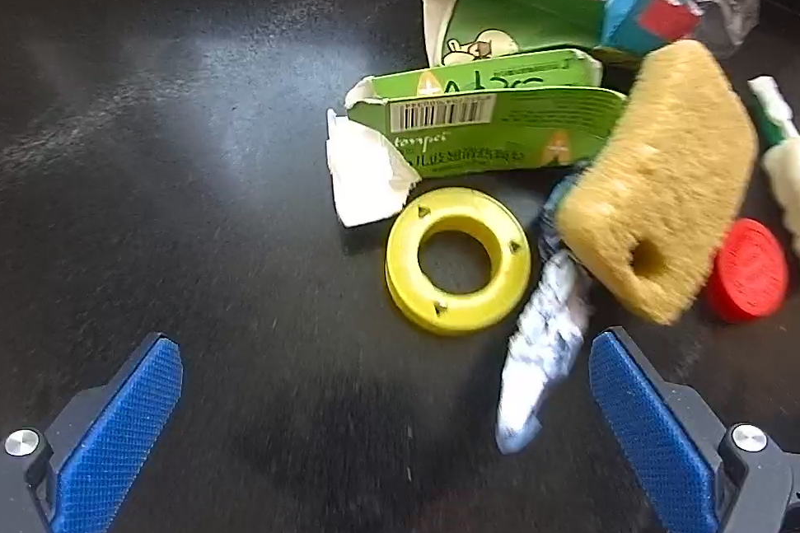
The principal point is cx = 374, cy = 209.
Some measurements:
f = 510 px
What is the position of the red lid expressed in the camera frame? Axes: x right, y down, z forward. Answer in inches.

(6.8, 1.8, 7.5)

